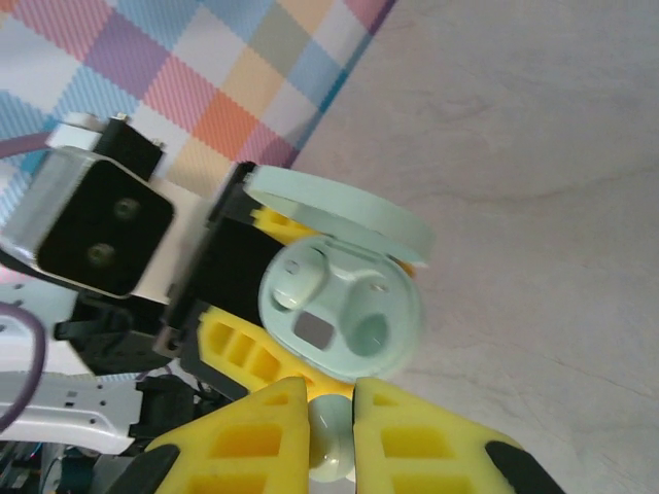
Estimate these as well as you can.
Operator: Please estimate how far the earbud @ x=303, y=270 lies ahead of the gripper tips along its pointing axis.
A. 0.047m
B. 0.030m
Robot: A
